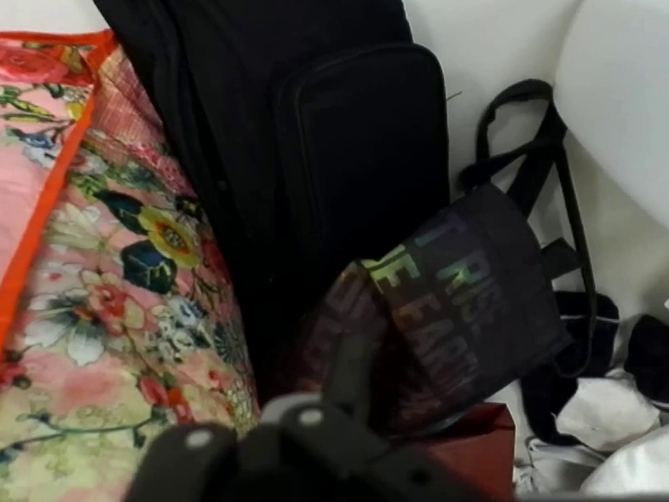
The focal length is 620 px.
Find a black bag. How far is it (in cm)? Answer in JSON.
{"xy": [293, 83], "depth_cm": 35.2}
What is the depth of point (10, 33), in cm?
38.7
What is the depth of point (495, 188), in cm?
38.7
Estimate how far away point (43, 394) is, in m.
0.249
